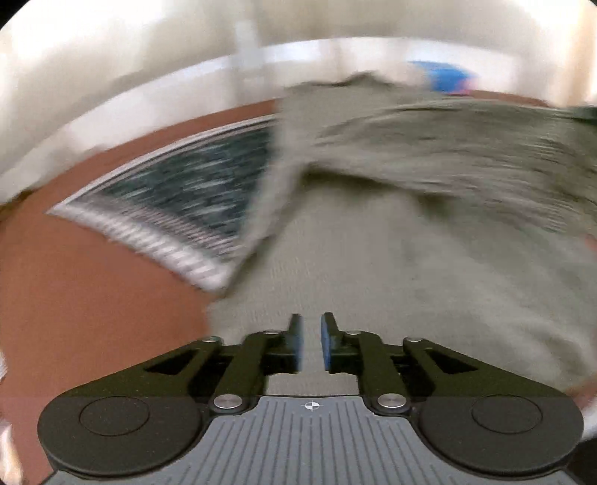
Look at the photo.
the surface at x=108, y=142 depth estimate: 43.4 cm
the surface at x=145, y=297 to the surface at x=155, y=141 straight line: 32.5 cm
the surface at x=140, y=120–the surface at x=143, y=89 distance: 6.9 cm
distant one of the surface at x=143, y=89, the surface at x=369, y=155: The surface at x=143, y=89
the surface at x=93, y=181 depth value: 36.4 cm
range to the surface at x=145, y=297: 23.4 cm
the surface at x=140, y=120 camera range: 43.0 cm
